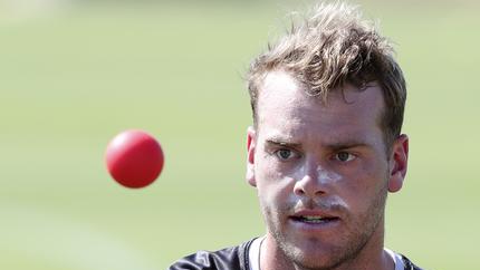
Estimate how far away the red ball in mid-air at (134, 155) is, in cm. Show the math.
Edge pixels: (105, 159), (164, 159)
Real size: about 21.3 cm
Size in pixels = 164 - 105 = 59 px
Focal length: about 3350 px
Depth = focal length * real size / size in pixels = 3350 * 21.3 / 59 = 1209.4 cm
